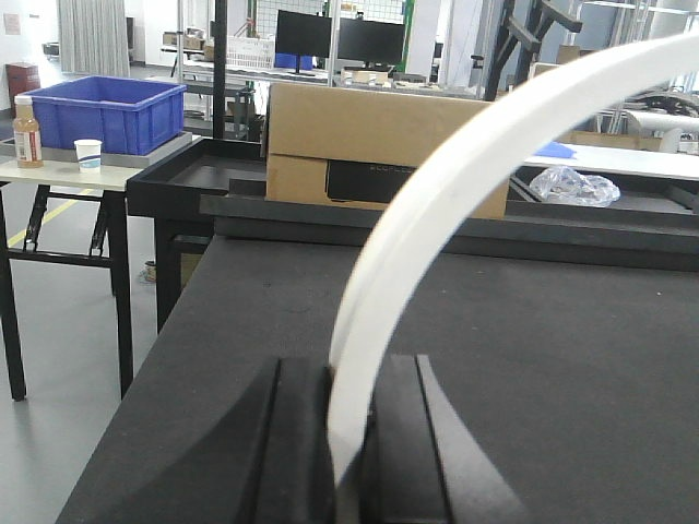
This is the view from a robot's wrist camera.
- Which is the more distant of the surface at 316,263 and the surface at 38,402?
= surface at 38,402
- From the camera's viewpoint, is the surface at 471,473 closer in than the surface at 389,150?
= yep
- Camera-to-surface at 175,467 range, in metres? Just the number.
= 0.08
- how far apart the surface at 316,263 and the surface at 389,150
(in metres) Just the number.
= 0.25
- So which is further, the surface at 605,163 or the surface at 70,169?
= surface at 605,163
